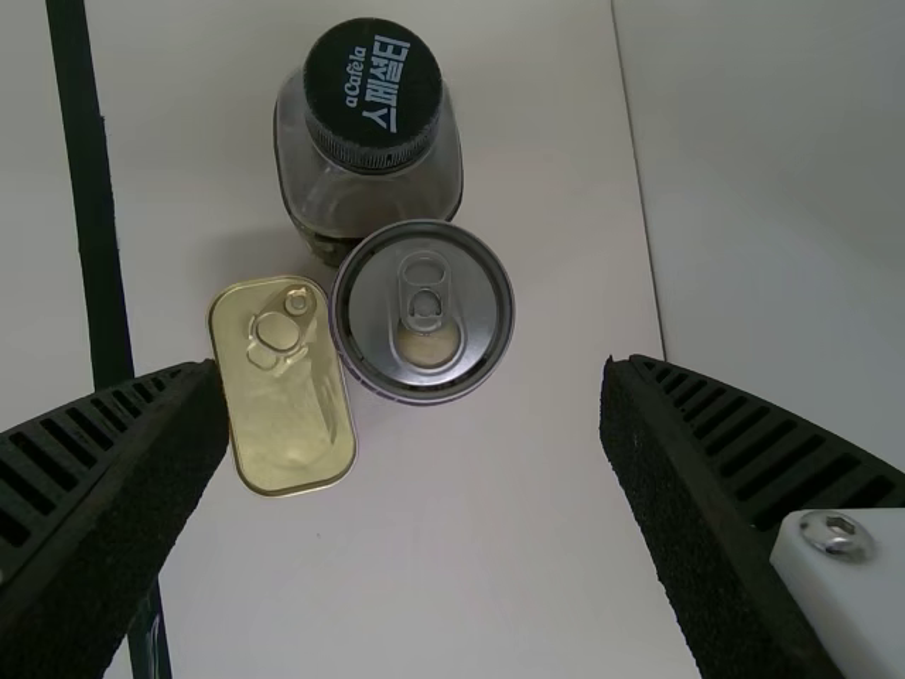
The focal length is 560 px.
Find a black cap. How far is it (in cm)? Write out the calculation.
Position in the image: (372, 74)
Edges: (306, 95), (441, 95)
Size in pixels = 441 - 306 = 135 px
Real size ≈ 3.7 cm
Distance from the camera = focal length · real size / size in pixels = 560 · 3.7 / 135 = 15.3 cm
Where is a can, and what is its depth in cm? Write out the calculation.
Position in the image: (422, 300)
Edges: (330, 311), (514, 311)
Size in pixels = 514 - 330 = 184 px
Real size ≈ 5.5 cm
Distance from the camera = focal length · real size / size in pixels = 560 · 5.5 / 184 = 16.7 cm
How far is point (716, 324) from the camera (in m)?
0.295
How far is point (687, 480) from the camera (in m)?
0.078
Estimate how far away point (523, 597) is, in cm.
31.6
